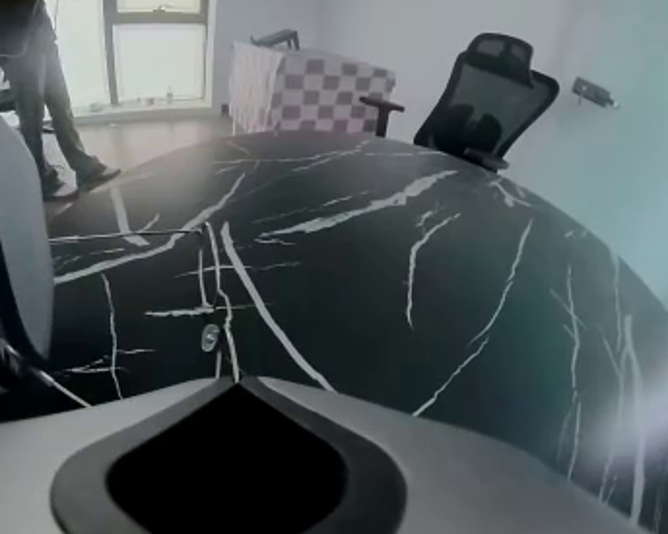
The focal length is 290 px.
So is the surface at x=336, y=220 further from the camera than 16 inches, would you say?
no
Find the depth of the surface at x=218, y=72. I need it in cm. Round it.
219 centimeters or so.
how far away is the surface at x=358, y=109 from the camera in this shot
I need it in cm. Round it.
Roughly 135 centimeters.
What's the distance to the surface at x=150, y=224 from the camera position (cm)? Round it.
Around 20 centimeters.
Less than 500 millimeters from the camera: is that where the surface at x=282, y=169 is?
yes
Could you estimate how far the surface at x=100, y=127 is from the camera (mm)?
1831 millimeters from the camera.
